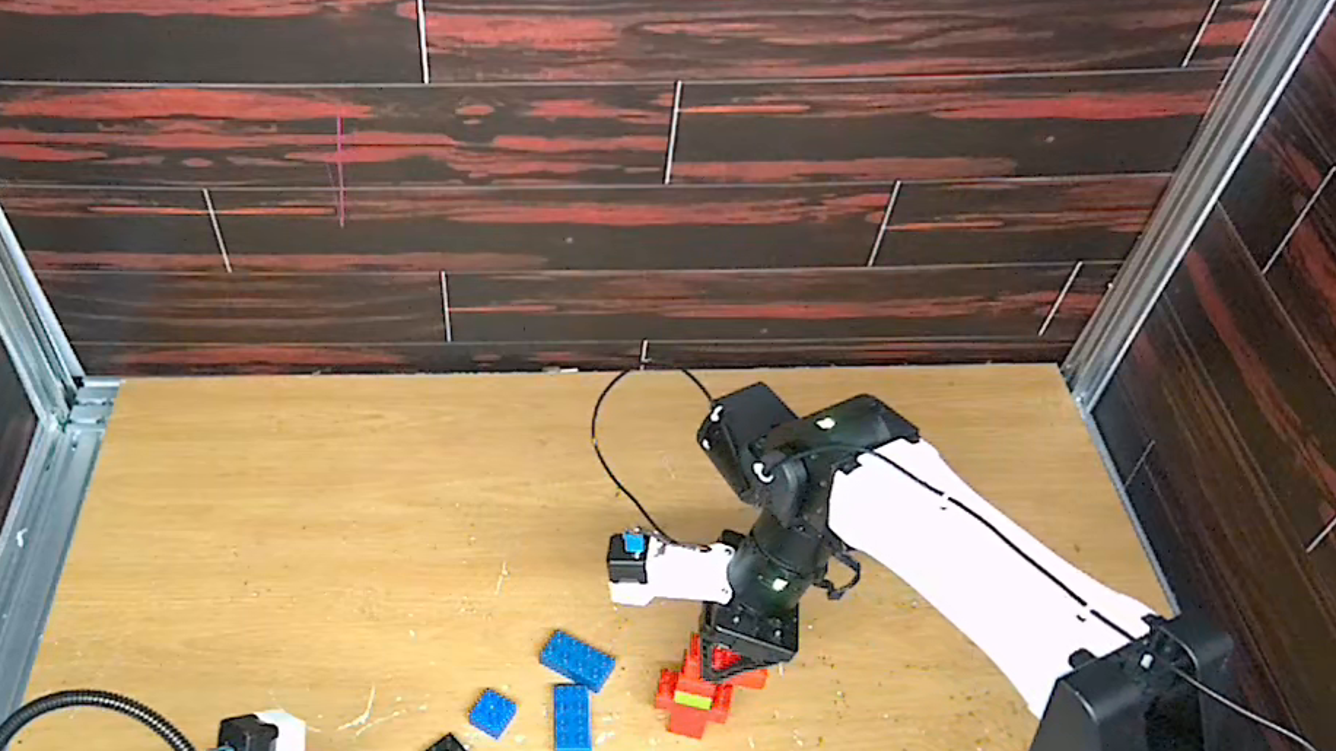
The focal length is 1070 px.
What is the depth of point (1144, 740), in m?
0.496
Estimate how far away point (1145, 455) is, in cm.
115.1
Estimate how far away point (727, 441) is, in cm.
75.5
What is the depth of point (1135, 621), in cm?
52.1
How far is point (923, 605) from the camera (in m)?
0.607
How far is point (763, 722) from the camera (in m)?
0.967
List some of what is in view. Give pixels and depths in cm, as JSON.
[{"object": "small blue square brick", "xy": [489, 712], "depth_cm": 95.4}]
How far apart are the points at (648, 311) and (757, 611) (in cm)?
50.0
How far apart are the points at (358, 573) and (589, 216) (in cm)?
42.6
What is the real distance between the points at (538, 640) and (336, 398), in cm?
40.0
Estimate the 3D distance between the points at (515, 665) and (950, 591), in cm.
50.1
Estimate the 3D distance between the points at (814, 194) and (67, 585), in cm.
83.8
